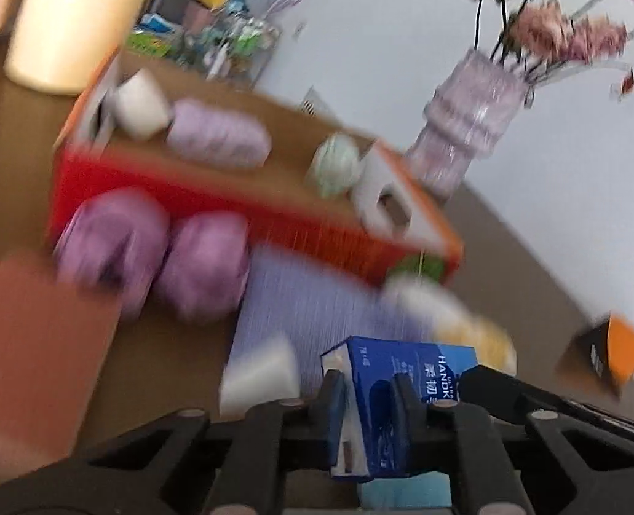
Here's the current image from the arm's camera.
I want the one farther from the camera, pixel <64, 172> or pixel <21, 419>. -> Pixel <64, 172>
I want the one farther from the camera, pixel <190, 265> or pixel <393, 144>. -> Pixel <393, 144>
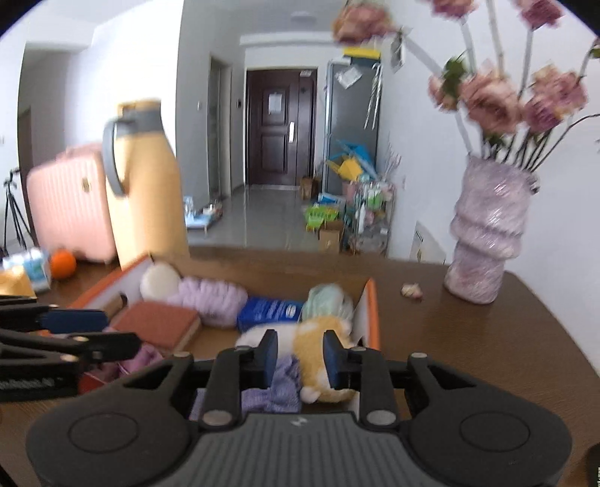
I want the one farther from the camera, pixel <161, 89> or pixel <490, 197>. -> Pixel <161, 89>
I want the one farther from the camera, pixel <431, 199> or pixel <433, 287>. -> Pixel <431, 199>
